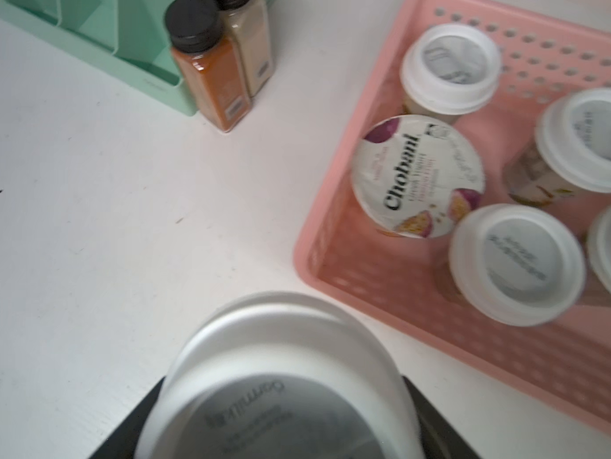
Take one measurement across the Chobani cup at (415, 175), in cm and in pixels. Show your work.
Real span ≈ 9.8 cm
Edges: (370, 216), (461, 134)
Apparent span = √((461 − 370)² + (216 − 134)²) = 122 px
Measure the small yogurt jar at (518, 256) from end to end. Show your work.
Real span ≈ 7.3 cm
Edges: (492, 318), (539, 210)
Apparent span = √((539 − 492)² + (318 − 210)²) = 118 px
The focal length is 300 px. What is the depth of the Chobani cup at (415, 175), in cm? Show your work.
Distance from the camera = focal length × real span / apparent span = 300 × 9.8 / 122 = 24.1 cm
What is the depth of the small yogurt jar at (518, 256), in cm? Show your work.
Distance from the camera = focal length × real span / apparent span = 300 × 7.3 / 118 = 18.6 cm
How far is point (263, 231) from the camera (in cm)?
28.0
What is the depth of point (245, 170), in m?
0.300
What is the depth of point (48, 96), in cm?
34.0
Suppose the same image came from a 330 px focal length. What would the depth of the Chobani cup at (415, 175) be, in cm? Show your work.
Distance from the camera = focal length × real span / apparent span = 330 × 9.8 / 122 = 26.5 cm
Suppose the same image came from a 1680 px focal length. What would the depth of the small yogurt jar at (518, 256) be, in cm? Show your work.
Distance from the camera = focal length × real span / apparent span = 1680 × 7.3 / 118 = 103.9 cm
